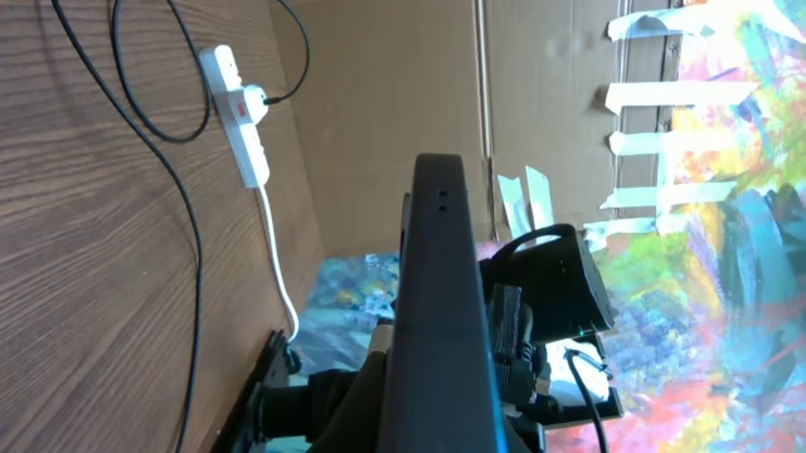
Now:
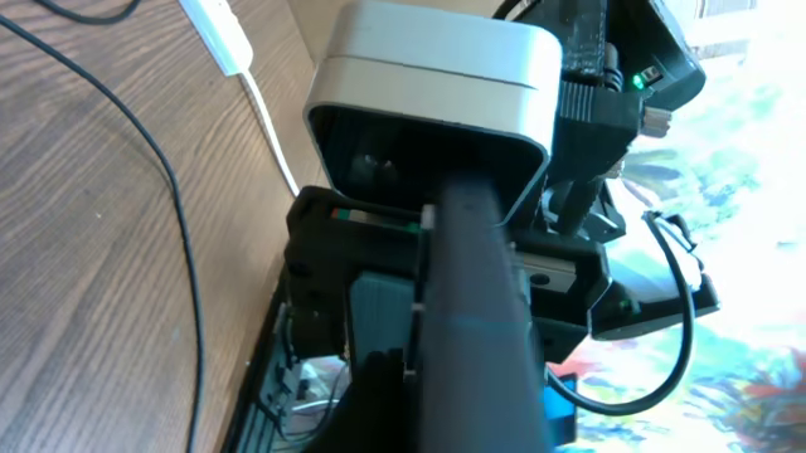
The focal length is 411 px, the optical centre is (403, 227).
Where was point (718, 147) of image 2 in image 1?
[647, 291]
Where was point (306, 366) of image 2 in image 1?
[271, 444]
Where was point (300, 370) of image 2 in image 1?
[264, 447]
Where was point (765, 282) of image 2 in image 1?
[709, 427]
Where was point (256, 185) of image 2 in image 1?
[252, 277]
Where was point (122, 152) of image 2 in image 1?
[170, 230]
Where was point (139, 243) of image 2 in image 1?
[164, 301]
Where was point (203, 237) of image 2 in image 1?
[207, 309]
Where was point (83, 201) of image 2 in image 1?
[138, 260]
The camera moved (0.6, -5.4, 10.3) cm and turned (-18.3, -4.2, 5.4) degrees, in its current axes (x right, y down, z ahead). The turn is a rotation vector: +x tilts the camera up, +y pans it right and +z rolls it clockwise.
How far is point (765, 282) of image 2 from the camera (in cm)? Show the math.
In image 1: (709, 427)
Lens distortion: small
Corrected for the turn = (709, 427) rotated by (18.3, 4.2, -5.4) degrees = (740, 260)
Shift in x = 740 - 765 = -25 px
Pixels from centre = 740 - 403 = 337 px
Depth = (focal length * move right - pixels from centre * move ahead) / shift = (411 * 0.6 - 337 * 10.3) / (-25) = (246.6 - 3471.1) / (-25) = -3224.5 / (-25) = 129.0 cm
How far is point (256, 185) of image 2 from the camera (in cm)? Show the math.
In image 1: (252, 277)
Lens distortion: small
Corrected for the turn = (252, 277) rotated by (18.3, 4.2, -5.4) degrees = (284, 157)
Shift in x = 284 - 256 = 28 px
Pixels from centre = 284 - 403 = -119 px
Depth = (focal length * move right - pixels from centre * move ahead) / shift = (411 * 0.6 - (-119) * 10.3) / 28 = (246.6 - (-1225.7)) / 28 = 1472.3 / 28 = 52.6 cm
